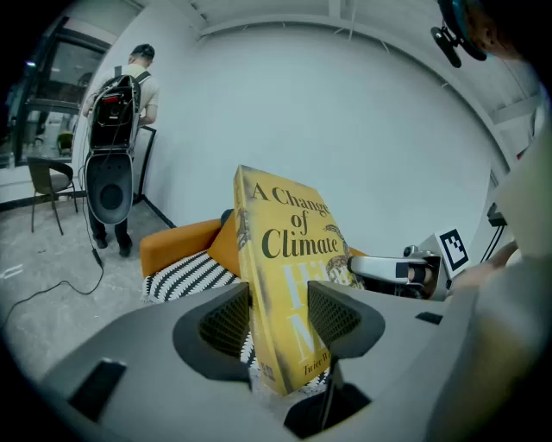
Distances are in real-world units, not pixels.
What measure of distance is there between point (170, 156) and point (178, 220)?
65.2 cm

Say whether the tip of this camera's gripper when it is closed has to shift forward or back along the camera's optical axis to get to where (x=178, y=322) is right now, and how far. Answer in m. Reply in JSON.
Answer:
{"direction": "back", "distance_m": 0.065}

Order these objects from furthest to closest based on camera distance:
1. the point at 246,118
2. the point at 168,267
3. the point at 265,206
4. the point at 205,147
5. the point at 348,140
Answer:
the point at 205,147 → the point at 246,118 → the point at 348,140 → the point at 168,267 → the point at 265,206

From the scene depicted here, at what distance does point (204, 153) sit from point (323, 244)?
1.15 meters

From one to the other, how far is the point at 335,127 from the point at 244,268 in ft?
3.15

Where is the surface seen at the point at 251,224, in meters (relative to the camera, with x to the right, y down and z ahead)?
(-0.024, 0.004, 0.126)

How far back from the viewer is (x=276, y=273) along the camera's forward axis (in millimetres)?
116

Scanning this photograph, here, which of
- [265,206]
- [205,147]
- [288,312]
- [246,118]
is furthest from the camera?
[205,147]

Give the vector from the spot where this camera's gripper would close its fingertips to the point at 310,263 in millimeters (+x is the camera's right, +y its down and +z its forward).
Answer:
(30, -6, 24)

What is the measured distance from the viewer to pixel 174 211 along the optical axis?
3.635 ft

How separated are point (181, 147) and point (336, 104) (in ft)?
4.35

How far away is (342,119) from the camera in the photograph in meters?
0.67

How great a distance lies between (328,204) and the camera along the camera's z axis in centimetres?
80.0

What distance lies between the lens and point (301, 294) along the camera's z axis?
11.6cm

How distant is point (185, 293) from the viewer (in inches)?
19.07

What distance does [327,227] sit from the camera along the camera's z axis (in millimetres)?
173

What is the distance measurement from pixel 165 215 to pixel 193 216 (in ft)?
1.54

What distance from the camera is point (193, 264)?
0.65 metres

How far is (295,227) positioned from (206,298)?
10.9 centimetres

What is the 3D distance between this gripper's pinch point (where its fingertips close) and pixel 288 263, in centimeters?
1.8

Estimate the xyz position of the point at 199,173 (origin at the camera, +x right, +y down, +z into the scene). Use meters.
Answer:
(-0.633, -0.393, 0.957)

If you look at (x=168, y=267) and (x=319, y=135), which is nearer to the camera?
(x=168, y=267)

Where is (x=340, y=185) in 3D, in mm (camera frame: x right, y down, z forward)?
(407, -224, 763)

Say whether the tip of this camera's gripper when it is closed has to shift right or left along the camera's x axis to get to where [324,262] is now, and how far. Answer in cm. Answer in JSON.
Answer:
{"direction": "right", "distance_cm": 4.9}

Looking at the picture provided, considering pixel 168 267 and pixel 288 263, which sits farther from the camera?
pixel 168 267

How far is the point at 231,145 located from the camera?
0.86 meters
